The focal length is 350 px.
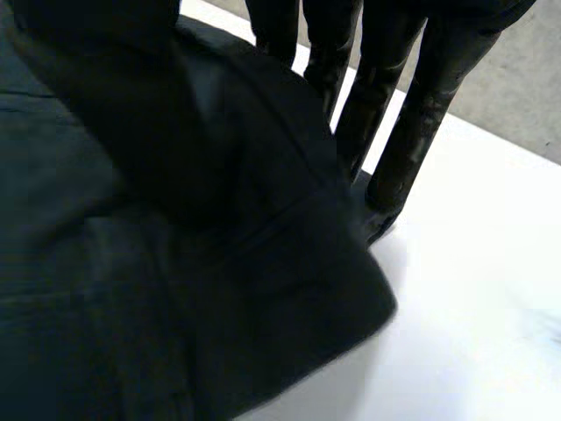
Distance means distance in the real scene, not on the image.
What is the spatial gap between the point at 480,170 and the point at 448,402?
0.290m

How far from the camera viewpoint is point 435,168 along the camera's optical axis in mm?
336

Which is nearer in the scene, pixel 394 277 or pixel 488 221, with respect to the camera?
pixel 394 277

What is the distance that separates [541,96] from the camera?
46.2 cm

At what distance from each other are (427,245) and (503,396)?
0.097 metres

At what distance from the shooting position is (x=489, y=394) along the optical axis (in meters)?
0.158

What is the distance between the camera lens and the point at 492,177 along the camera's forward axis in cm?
36.2

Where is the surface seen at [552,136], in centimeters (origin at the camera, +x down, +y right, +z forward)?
(-9.8, 38.0, 47.2)

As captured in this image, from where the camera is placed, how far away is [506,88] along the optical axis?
0.480 metres

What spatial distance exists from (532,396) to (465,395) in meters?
0.037

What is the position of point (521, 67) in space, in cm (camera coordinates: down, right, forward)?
(-18.9, 33.0, 46.2)

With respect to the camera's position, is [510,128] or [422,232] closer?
[422,232]

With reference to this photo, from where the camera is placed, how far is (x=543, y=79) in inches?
17.88

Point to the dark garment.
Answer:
(132, 289)

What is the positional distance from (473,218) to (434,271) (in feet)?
0.309

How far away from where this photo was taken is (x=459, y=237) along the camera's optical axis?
0.251m

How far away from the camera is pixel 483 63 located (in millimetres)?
483

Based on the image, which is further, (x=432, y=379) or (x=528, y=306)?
(x=528, y=306)
